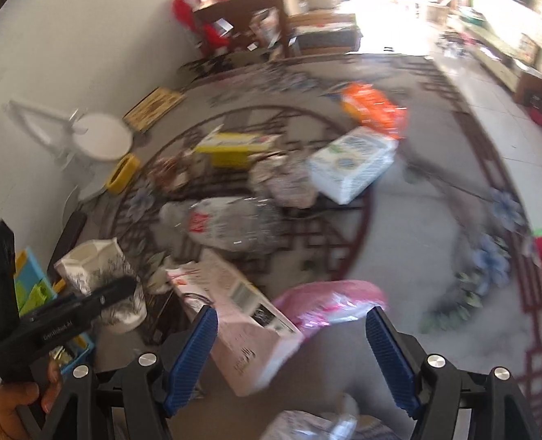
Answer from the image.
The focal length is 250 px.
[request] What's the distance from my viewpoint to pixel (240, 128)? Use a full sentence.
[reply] The distance between the lens and pixel (240, 128) is 43.0 centimeters.
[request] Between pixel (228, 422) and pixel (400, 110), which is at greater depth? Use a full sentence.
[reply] Of pixel (228, 422) and pixel (400, 110), the one farther from the camera is pixel (400, 110).
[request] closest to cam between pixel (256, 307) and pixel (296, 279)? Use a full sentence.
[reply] Of pixel (256, 307) and pixel (296, 279), the shallower in depth is pixel (256, 307).
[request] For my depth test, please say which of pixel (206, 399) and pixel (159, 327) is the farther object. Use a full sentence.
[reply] Measured from the camera, the farther of pixel (206, 399) and pixel (159, 327) is pixel (159, 327).
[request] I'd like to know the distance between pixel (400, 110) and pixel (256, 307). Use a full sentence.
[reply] The real-world distance between pixel (400, 110) and pixel (256, 307) is approximately 35.2 centimeters.
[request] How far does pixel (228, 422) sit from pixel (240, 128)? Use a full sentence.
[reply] The distance separating pixel (240, 128) and pixel (228, 422) is roughly 44.1 centimeters.
